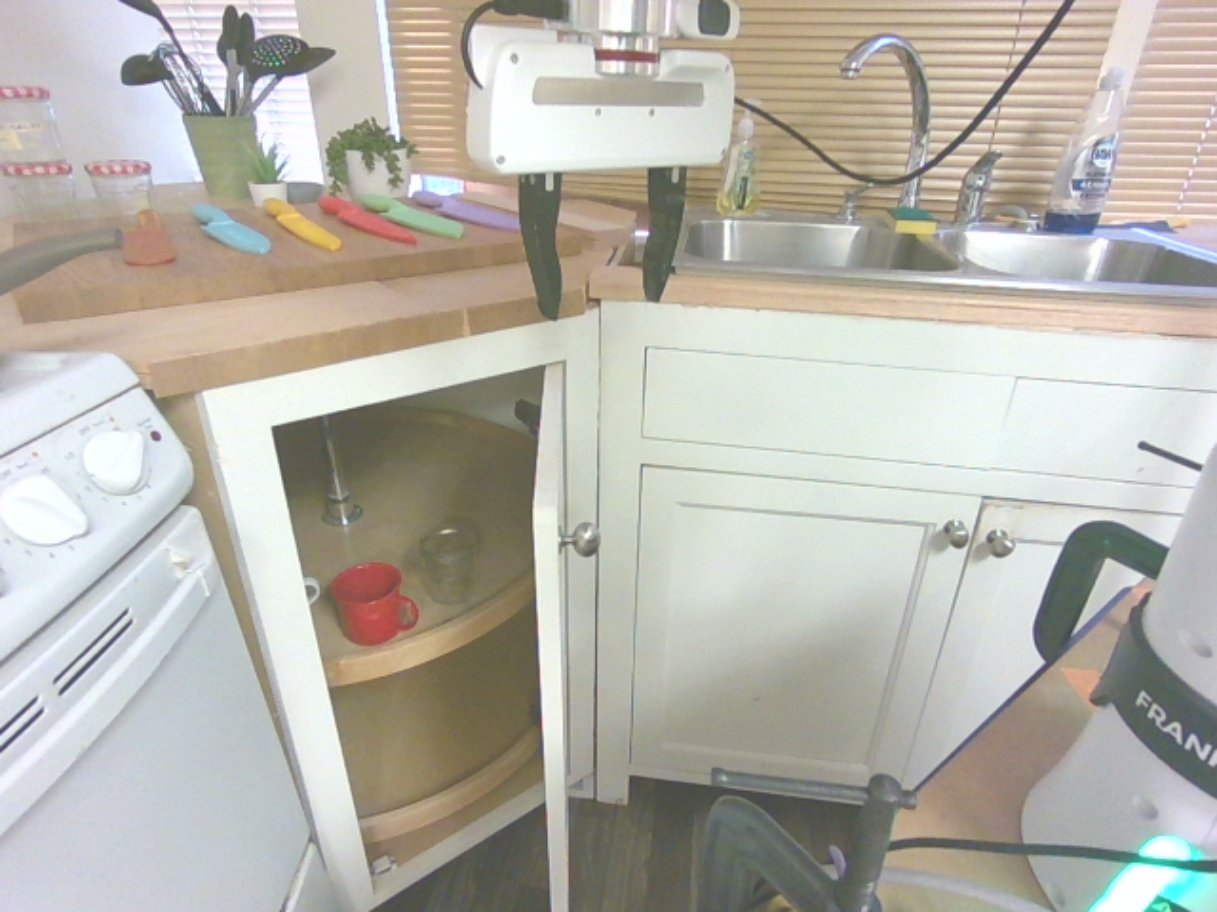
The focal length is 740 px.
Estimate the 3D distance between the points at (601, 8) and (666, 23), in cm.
4.3
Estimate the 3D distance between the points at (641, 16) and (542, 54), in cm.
6.2
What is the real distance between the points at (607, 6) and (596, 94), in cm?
5.0
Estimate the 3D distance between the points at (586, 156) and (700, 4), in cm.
11.6
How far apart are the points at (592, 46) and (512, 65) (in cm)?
5.8
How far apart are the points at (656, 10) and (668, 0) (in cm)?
1.1
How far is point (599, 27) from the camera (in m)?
0.437
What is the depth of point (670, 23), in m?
0.452
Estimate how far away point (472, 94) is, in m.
0.444
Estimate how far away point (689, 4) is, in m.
0.458
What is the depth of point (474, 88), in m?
0.442
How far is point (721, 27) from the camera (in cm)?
48.4
